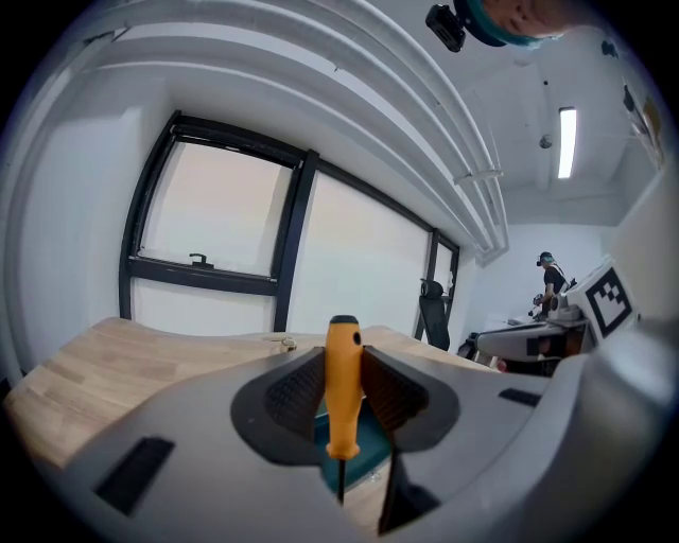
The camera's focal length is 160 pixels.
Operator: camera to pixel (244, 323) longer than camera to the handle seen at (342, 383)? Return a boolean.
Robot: true
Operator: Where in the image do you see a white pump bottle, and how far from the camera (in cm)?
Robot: not in frame
